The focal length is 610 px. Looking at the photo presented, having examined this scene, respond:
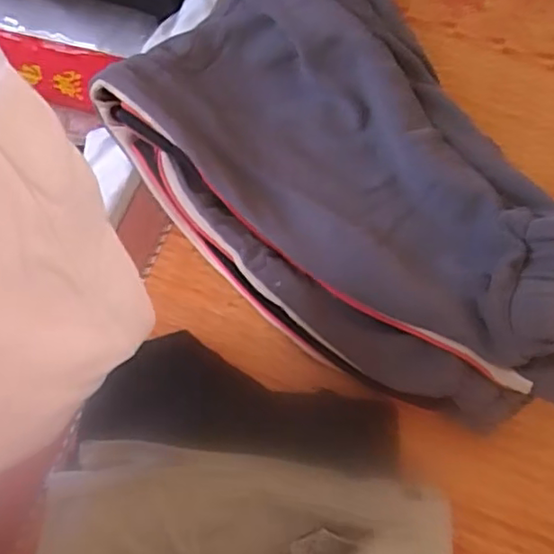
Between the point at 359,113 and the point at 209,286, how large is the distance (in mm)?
196

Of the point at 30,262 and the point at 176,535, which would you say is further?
the point at 176,535

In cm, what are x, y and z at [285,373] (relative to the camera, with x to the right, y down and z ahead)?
(0.7, 7.6, 48.0)

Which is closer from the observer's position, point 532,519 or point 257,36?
point 532,519

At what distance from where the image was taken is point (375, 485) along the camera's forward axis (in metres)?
0.413

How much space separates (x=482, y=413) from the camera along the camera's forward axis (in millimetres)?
442

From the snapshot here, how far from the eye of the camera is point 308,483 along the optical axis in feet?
1.365

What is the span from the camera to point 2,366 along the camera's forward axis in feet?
1.031

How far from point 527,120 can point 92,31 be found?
1.731ft

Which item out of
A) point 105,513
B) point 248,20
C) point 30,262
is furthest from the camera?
point 248,20

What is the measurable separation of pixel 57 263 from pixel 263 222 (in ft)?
0.671

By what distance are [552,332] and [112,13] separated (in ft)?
2.090

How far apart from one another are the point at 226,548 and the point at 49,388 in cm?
16.7

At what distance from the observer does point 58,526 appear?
0.403m

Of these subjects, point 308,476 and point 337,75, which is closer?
point 308,476

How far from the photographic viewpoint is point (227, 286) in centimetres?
49.9

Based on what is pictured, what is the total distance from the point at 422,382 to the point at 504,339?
65 millimetres

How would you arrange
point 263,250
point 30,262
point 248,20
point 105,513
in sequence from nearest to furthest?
point 30,262, point 105,513, point 263,250, point 248,20

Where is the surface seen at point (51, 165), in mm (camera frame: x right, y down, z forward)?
(-113, -56, 303)

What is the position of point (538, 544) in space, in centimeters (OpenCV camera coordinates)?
(18.8, 19.2, 44.3)

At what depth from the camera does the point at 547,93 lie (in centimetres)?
57.6

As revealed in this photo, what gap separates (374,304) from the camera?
45.9 centimetres

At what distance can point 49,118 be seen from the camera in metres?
0.309
